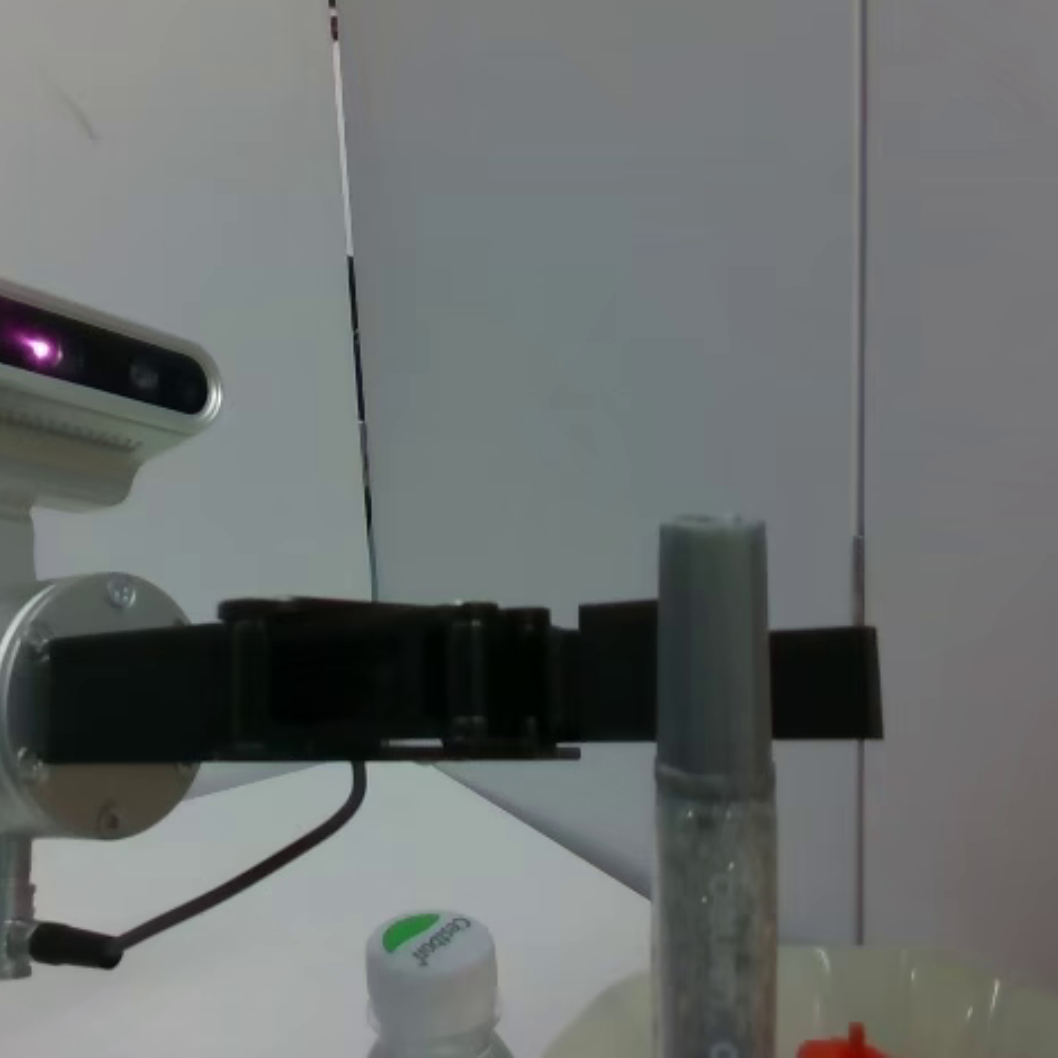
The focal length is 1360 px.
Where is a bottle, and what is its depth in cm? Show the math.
Location: (431, 973)
Opposite edges: (367, 987), (496, 983)
Size in the image = sqrt((496 - 367)^2 + (987 - 983)^2) = 129 px
True size: about 3.1 cm
Distance = focal length * true size / size in the image = 1360 * 3.1 / 129 = 32.7 cm
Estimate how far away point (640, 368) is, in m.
0.669
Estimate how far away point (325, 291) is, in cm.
88.6
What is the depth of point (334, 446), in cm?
90.7
